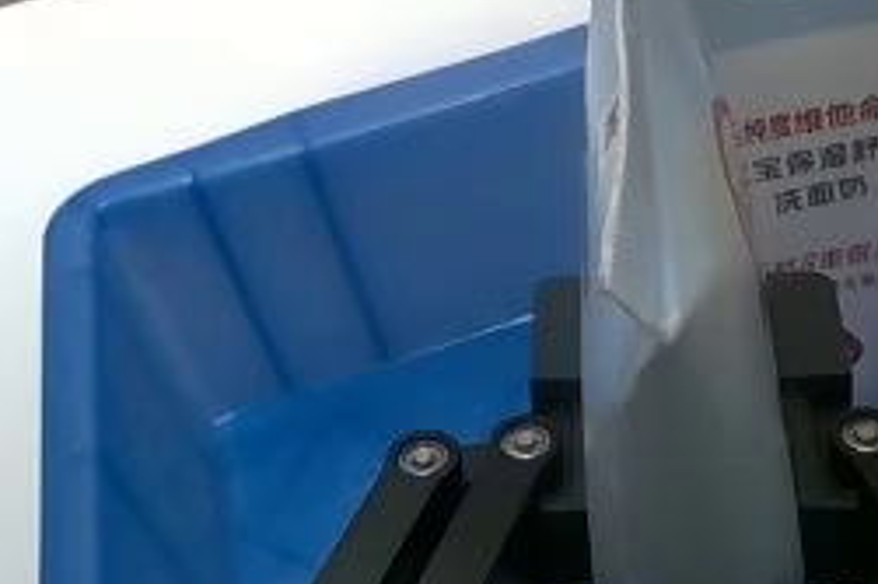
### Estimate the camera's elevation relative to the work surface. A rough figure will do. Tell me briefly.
The lens's height over the work surface is 25 cm.

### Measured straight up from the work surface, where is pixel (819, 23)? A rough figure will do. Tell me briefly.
Measured up from the work surface, pixel (819, 23) is at 12 cm.

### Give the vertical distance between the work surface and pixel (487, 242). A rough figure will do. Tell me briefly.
Measured up from the work surface, pixel (487, 242) is at 3 cm.

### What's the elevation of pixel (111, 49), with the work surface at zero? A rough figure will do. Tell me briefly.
Measured up from the work surface, pixel (111, 49) is at 0 cm.

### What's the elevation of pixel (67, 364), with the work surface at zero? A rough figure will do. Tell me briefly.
Relative to the work surface, the height of pixel (67, 364) is 6 cm.

